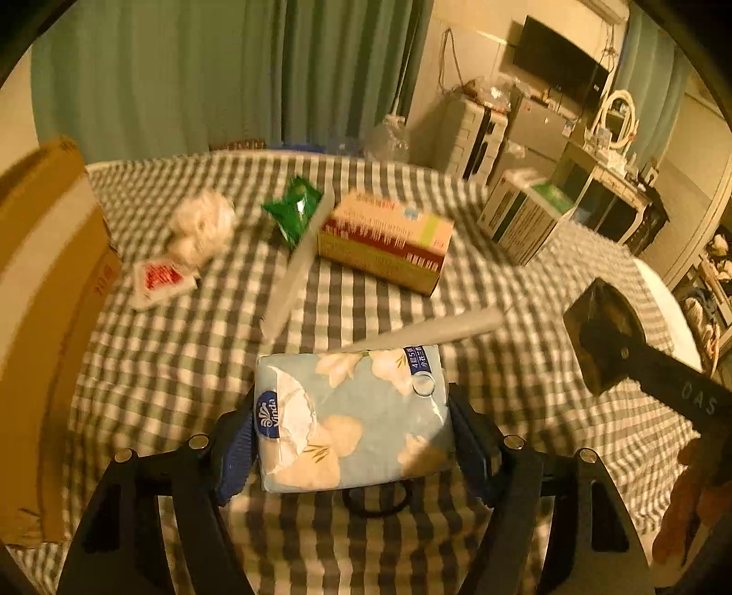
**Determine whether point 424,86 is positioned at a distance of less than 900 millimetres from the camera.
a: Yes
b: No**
b

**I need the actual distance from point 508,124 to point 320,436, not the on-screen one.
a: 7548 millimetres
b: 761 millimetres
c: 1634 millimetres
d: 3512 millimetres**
c

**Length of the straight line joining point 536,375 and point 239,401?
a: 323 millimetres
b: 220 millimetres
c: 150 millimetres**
b

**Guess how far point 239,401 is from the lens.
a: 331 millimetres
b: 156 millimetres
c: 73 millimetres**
b

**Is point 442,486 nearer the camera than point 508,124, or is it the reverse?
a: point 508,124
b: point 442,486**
b

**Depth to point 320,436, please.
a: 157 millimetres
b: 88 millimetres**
b

